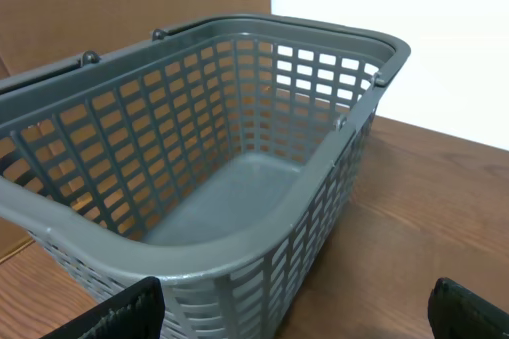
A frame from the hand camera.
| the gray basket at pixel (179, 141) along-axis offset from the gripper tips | 388mm |
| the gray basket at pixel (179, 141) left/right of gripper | Left |
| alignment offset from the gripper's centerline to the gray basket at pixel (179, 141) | Left 172mm / down 89mm |
